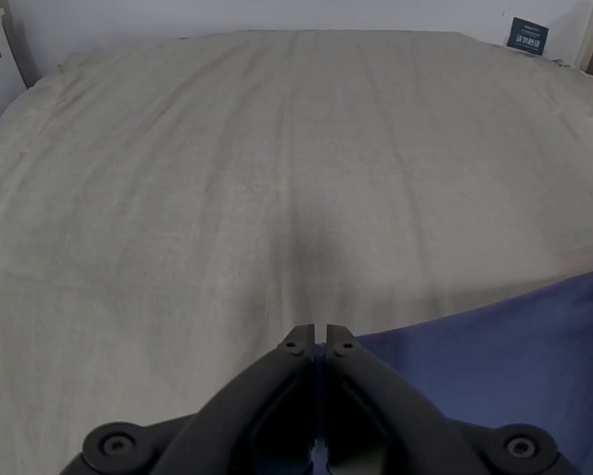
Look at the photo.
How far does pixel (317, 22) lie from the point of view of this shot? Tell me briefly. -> Around 68.8 centimeters.
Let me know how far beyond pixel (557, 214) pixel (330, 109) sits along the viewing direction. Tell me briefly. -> Pixel (330, 109) is farther by 11.7 centimeters.
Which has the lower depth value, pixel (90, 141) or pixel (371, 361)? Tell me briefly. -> Pixel (371, 361) is the nearer one.
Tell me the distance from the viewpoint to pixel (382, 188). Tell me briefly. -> Around 27.9 centimeters.
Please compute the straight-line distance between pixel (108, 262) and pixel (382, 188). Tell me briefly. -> ~28.2 centimeters
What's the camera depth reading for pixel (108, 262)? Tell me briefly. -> Close to 24.4 centimeters.
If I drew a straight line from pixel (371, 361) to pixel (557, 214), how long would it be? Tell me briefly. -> Roughly 33.4 centimeters in a straight line.
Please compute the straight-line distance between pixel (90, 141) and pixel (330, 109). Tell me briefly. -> approx 37.0 centimeters
